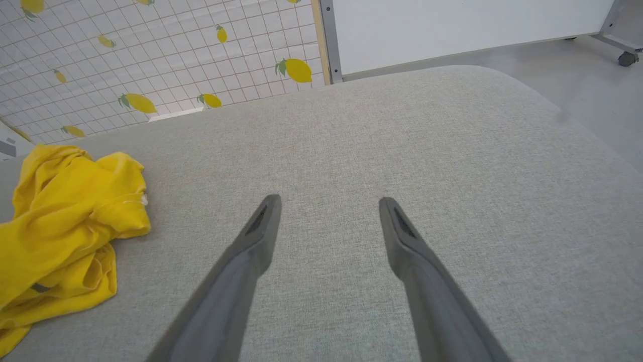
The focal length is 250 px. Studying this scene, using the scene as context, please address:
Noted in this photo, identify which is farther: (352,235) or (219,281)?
(352,235)

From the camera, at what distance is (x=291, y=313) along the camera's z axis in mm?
168

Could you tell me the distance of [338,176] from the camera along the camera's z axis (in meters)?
0.246

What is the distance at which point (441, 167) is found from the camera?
0.795 ft

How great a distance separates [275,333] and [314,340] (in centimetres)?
2.7

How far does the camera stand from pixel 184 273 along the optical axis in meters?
0.202

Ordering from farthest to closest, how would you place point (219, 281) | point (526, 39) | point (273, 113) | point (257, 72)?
point (526, 39), point (257, 72), point (273, 113), point (219, 281)

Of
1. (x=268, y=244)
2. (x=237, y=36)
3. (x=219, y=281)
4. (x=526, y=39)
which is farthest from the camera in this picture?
(x=526, y=39)

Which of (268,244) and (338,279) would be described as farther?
(338,279)

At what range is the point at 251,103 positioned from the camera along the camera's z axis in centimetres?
40.7

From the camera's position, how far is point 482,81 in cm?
35.0

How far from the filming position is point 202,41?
2.466 feet

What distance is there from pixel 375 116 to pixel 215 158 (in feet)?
0.668

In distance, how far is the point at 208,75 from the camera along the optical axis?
2.718ft

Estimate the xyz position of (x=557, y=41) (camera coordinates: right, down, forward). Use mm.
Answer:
(1081, -641, 1096)

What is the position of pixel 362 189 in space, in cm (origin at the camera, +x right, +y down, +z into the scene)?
(3.7, 0.9, 23.2)

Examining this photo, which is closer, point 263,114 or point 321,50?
point 263,114

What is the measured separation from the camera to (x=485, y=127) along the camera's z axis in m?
0.278

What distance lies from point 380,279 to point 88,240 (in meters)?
0.238

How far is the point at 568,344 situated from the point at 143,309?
0.977ft

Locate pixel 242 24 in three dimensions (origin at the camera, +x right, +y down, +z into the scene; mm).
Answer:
(-242, -465, 727)

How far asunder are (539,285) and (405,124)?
19.2 cm

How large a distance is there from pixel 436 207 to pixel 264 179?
0.167m
